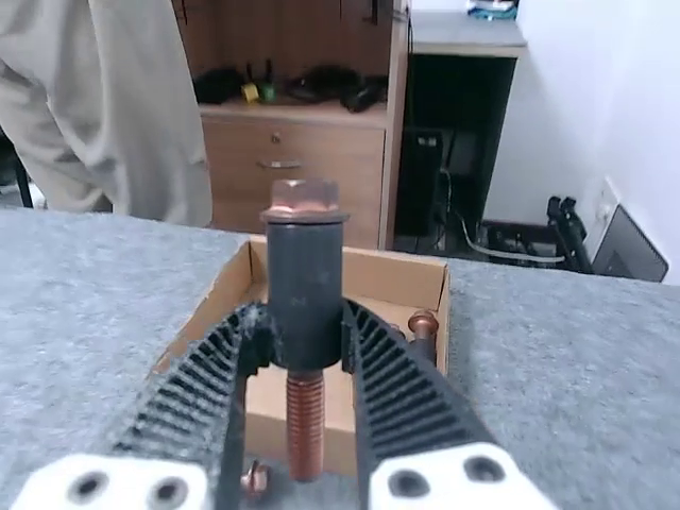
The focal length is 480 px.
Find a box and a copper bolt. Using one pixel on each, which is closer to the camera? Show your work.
Box: pixel (393, 284), depth: about 36.0 cm
Copper bolt: pixel (305, 420), depth: about 12.8 cm
Compare the depths: 12.8 < 36.0
Closer: copper bolt
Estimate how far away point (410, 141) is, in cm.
146.7
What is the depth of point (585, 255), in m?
1.35
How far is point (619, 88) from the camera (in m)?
1.32
